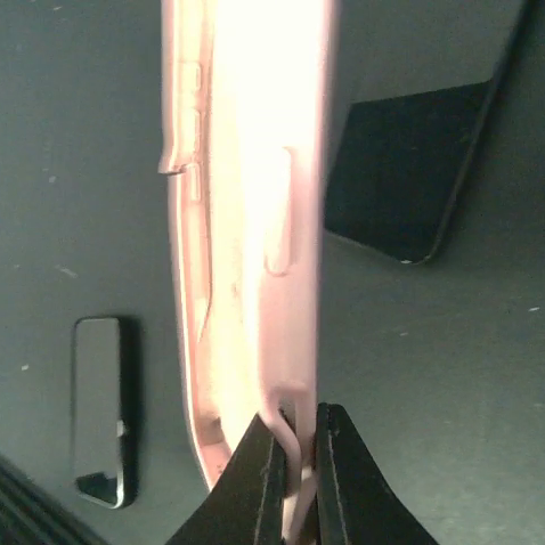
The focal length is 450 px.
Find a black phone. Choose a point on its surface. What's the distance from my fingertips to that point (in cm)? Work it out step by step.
Where the fingertips would meet: pixel (299, 430), depth ≈ 9.6 cm
Black phone: pixel (104, 439), depth ≈ 35.4 cm
Ahead = object depth - fingertip depth = 35.4 - 9.6 = 25.8 cm
Right of the fingertips ≈ -14.8 cm
Down from the fingertips ≈ 9.8 cm
Straight-line distance = √(ahead² + right² + down²) = √(25.8² + (-14.8)² + 9.8²) = 31.3 cm
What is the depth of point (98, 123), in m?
0.402
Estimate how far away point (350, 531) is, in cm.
5.3
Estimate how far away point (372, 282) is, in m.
0.231
